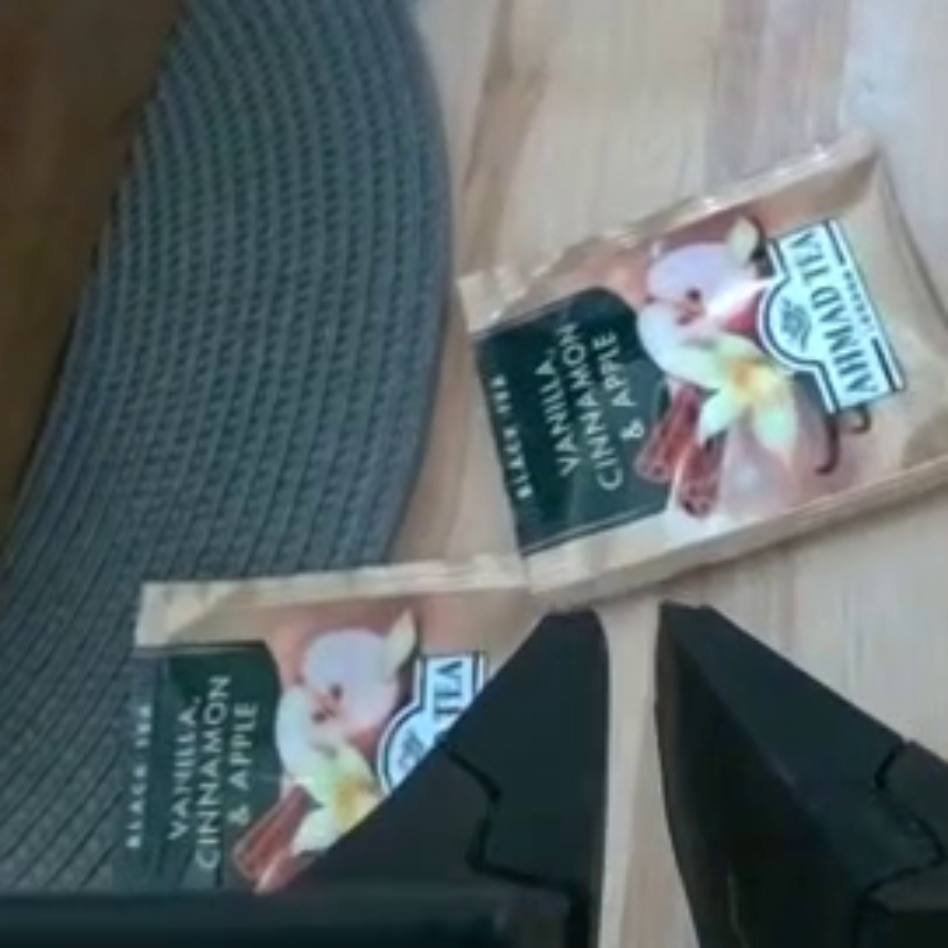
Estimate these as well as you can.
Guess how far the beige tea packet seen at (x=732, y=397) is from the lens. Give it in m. 0.178
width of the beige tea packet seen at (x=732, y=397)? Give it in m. 0.074
